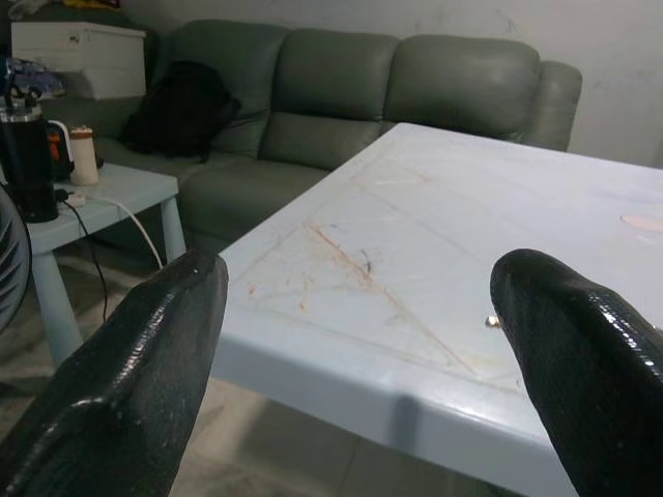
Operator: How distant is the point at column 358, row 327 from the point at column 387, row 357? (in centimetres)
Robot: 3.0 cm.
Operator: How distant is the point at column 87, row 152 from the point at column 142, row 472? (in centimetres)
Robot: 129.9 cm.
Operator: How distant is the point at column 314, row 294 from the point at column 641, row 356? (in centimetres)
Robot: 23.8 cm.
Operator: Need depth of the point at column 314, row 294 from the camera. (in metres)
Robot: 0.291 m.
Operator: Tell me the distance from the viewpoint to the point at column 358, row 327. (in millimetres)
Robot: 262 mm.
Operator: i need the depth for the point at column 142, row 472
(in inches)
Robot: 2.4 in.
